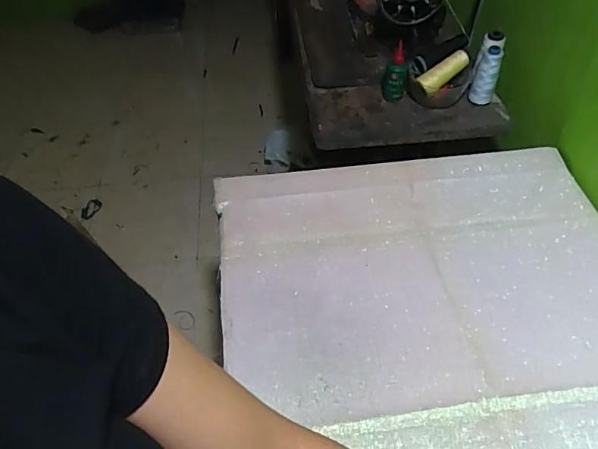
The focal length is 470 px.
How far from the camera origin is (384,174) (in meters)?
0.821

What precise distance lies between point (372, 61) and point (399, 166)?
1.138 ft

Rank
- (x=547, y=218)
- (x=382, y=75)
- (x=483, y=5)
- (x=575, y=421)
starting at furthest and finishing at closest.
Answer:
(x=483, y=5), (x=382, y=75), (x=547, y=218), (x=575, y=421)

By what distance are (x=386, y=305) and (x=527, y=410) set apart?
0.211 meters

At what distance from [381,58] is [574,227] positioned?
540 mm

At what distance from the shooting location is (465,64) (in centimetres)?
95.4

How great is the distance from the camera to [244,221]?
0.779 metres

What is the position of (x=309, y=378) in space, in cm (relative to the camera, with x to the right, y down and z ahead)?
(1.3, 19.5, 59.5)

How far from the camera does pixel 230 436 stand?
28.2 cm

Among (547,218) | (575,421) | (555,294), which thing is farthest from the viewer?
(547,218)

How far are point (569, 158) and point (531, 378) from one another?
0.423 m

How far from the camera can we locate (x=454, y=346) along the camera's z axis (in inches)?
24.37

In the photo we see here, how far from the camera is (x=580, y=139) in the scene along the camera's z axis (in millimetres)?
786

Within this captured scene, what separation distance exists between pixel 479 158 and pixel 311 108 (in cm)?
34.9

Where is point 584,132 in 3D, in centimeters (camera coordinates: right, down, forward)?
(47.3, -15.2, 77.7)

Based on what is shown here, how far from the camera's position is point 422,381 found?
59.1 cm

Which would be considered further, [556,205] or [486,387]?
[556,205]

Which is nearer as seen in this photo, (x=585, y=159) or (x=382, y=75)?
(x=585, y=159)

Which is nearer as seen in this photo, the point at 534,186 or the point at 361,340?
the point at 361,340

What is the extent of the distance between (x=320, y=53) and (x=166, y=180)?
104.4 cm

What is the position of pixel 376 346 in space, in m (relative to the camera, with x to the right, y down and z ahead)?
(0.102, 0.162, 0.623)

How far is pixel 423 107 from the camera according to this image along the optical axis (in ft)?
3.174

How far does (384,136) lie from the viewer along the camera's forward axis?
923mm
